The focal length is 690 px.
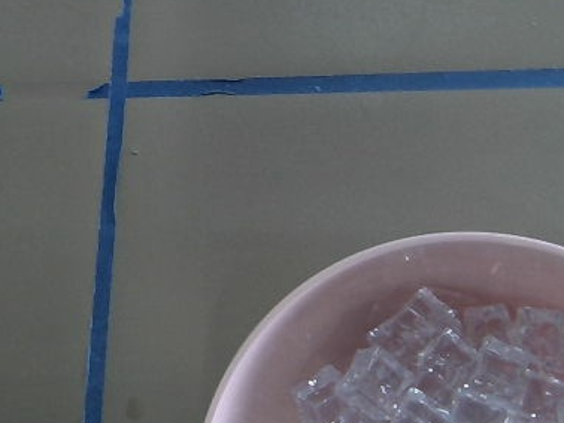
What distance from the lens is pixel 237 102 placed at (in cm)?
38.2

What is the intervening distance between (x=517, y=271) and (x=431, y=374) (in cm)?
6.1

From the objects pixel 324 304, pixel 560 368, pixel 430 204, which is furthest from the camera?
pixel 430 204

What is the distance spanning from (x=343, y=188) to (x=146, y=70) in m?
0.132

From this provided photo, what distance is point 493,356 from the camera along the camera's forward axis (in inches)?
12.09

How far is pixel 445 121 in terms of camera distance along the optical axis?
370 mm

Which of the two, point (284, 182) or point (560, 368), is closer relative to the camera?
point (560, 368)

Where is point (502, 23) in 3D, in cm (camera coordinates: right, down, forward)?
(11.7, -10.1, 37.6)

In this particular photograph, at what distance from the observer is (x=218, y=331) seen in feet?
1.189

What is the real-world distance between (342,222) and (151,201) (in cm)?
10.4

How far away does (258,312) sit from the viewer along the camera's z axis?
14.27 inches

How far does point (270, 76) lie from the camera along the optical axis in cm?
38.3

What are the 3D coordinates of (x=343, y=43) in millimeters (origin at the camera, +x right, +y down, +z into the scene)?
(34, -93, 382)

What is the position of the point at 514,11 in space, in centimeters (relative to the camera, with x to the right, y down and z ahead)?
(12.3, -10.8, 37.6)

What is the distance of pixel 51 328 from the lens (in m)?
0.370

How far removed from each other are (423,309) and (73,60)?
241 millimetres

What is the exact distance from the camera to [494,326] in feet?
1.019

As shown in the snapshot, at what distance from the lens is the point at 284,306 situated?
0.263 meters

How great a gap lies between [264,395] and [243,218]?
10.6 cm

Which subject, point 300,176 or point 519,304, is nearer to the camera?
point 519,304

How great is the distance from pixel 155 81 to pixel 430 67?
15.2 centimetres

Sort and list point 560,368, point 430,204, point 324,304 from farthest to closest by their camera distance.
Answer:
point 430,204 > point 560,368 > point 324,304

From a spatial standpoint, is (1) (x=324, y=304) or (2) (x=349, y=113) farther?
(2) (x=349, y=113)
